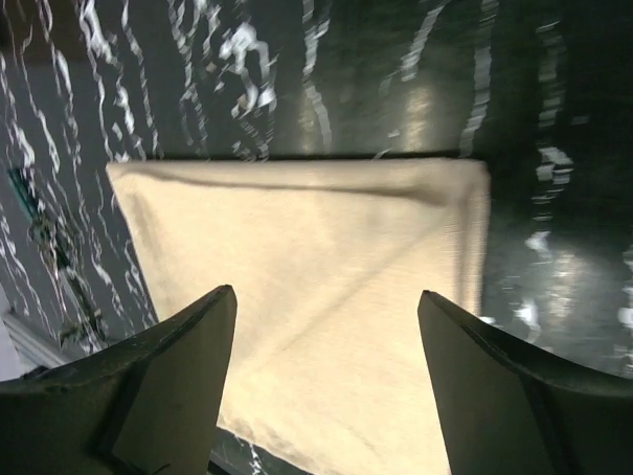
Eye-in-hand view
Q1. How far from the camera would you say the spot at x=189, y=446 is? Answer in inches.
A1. About 4.0 inches

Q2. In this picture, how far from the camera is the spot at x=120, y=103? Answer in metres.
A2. About 0.285 metres

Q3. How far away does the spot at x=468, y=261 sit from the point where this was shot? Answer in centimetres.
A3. About 18.0 centimetres

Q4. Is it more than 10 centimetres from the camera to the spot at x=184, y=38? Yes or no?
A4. Yes

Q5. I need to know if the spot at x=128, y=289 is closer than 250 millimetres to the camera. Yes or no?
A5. No

